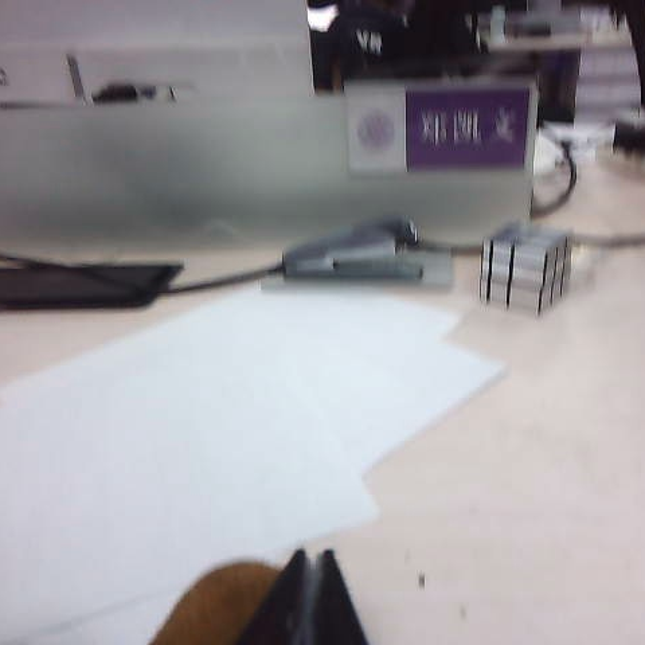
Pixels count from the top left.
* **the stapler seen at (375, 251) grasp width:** 5.4 cm
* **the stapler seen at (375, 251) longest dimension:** 15.7 cm
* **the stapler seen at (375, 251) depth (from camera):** 57.5 cm
